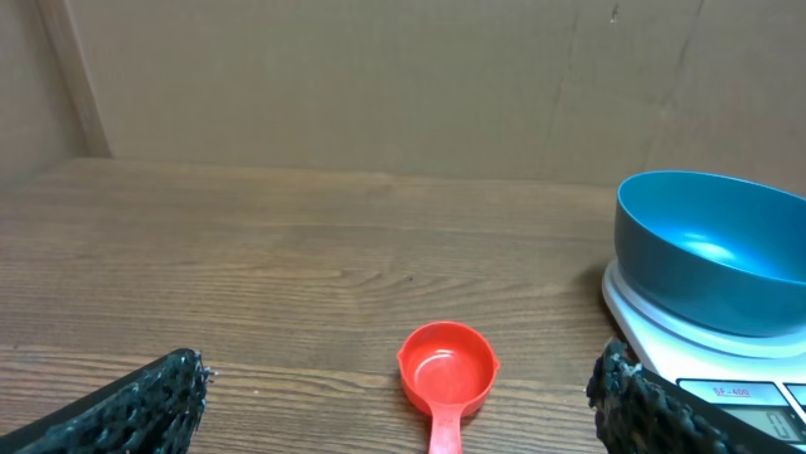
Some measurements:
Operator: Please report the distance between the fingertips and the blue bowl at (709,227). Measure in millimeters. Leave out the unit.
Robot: 400
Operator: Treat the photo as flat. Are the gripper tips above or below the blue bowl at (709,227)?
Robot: below
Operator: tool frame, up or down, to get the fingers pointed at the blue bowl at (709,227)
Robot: down
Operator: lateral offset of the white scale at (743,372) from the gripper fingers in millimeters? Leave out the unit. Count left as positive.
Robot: -234
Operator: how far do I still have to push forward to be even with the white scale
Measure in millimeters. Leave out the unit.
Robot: 137
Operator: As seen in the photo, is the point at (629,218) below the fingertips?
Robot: no
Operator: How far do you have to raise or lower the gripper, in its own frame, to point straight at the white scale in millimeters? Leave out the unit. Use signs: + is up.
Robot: -140
